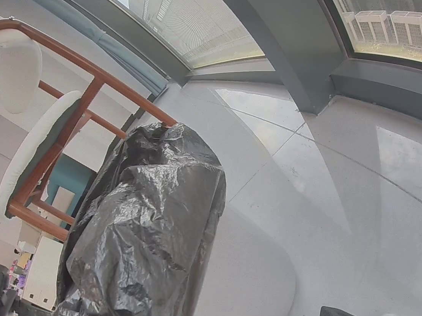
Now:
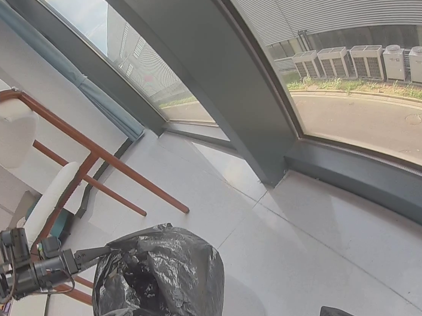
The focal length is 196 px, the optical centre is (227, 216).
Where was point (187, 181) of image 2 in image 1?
[210, 122]
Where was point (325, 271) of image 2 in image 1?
[390, 217]
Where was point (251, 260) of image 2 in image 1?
[284, 201]
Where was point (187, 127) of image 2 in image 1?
[215, 69]
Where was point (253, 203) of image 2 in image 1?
[289, 134]
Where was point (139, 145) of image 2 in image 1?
[162, 98]
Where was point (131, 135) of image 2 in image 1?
[155, 90]
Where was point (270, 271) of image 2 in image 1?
[310, 215]
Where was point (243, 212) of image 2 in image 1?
[275, 145]
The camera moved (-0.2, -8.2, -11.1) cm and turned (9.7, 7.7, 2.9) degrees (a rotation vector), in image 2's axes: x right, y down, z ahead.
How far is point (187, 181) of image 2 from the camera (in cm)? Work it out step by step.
Match in image 1: (210, 122)
Lens distortion: too large to triangulate
Depth by eye ≈ 88.0 cm
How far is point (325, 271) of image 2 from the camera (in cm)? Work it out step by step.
Match in image 1: (390, 217)
Lens distortion: too large to triangulate
Depth by eye ≈ 36.2 cm
